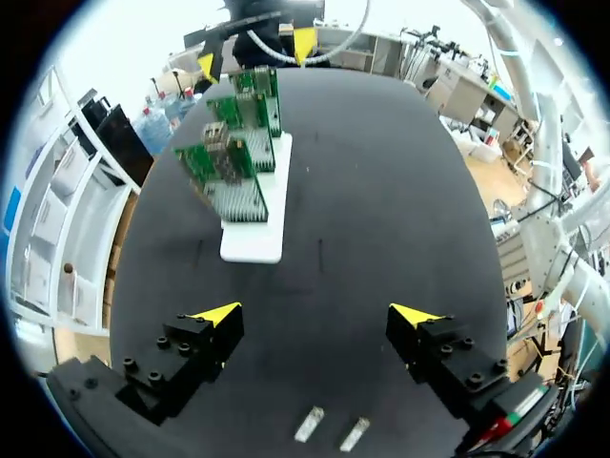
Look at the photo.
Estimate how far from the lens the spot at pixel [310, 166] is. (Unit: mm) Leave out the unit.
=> 305
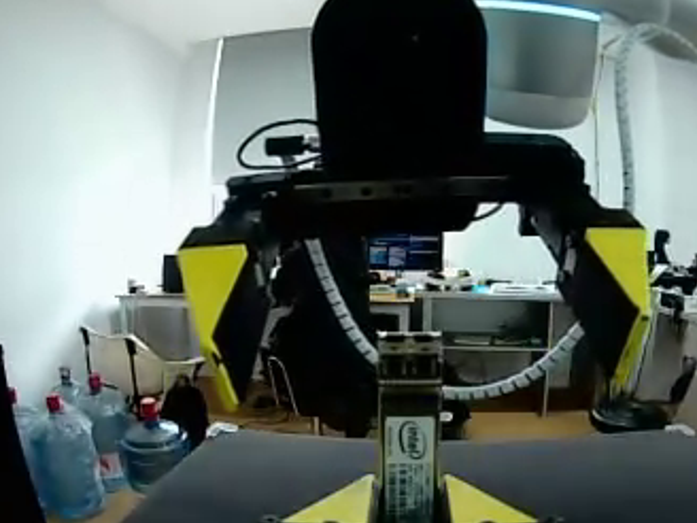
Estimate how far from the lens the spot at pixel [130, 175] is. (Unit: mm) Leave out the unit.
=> 2623
